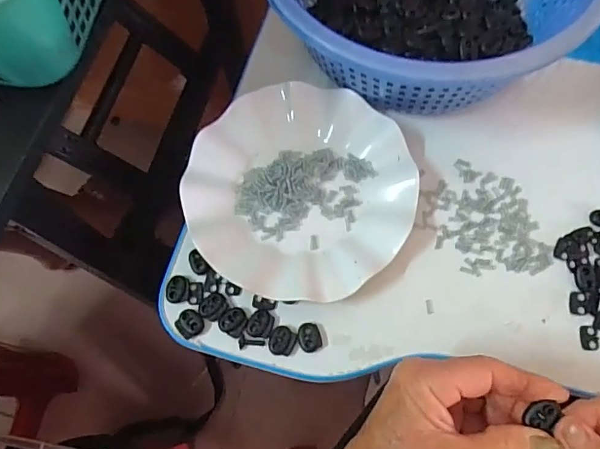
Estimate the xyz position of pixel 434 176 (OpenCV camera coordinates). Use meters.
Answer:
(0.113, -0.041, 0.405)

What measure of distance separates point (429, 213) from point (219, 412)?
0.738 meters

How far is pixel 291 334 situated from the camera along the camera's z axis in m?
0.362

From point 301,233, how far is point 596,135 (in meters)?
0.270

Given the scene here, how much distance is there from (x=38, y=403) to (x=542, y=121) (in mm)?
920

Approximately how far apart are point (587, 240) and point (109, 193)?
0.468 meters

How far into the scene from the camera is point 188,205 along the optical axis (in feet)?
1.269

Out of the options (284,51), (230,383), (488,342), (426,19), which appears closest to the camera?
(488,342)

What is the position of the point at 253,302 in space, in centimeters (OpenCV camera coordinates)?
(-3.6, 6.0, 37.4)

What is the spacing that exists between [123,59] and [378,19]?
28.7 cm

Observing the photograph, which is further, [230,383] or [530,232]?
[230,383]

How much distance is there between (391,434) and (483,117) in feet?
0.933

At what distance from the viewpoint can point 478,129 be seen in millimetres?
415

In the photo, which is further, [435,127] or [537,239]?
[435,127]

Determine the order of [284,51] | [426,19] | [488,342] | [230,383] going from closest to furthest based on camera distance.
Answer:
[488,342] → [426,19] → [284,51] → [230,383]

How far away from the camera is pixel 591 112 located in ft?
1.373

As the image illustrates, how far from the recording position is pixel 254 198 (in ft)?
1.306

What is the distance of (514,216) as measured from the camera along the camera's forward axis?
387 mm

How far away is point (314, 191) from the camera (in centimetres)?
39.8

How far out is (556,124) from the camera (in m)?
0.413

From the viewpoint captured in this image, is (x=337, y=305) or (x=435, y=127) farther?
(x=435, y=127)

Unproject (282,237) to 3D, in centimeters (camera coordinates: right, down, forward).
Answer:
(-1.4, 1.1, 38.9)

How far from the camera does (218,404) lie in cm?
97.0
